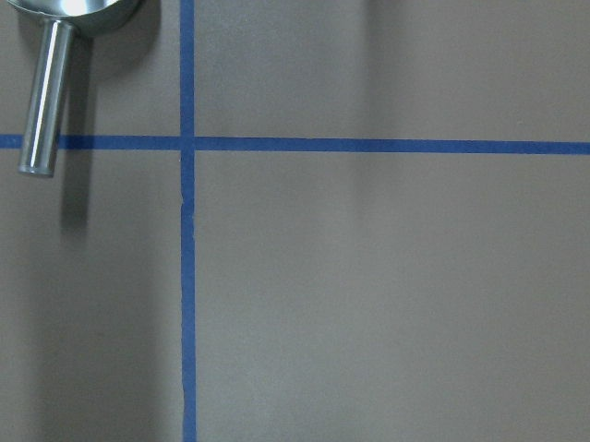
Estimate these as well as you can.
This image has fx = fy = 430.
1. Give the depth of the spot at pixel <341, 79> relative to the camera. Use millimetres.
Estimated at 321 millimetres.
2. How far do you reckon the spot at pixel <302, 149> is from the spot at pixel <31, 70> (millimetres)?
About 198 millimetres, straight-line.
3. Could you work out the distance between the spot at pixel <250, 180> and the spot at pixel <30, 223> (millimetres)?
The distance is about 158 millimetres.
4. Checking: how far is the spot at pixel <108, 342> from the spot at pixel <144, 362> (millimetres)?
approx 29 millimetres
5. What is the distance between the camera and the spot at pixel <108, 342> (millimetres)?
309 millimetres, roughly.
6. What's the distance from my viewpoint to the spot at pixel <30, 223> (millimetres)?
About 301 millimetres from the camera.
